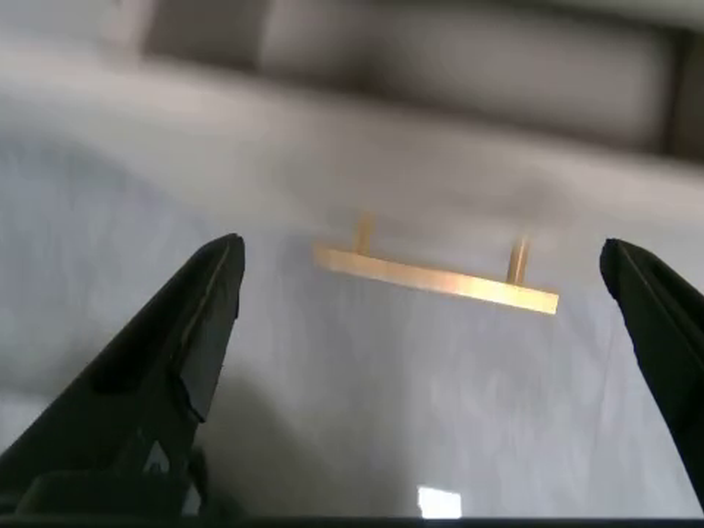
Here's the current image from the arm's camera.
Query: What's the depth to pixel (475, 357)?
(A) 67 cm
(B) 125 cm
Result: A
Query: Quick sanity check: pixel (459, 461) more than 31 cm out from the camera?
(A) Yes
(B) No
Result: A
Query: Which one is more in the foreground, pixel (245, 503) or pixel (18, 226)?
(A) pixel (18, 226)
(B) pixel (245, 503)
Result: B
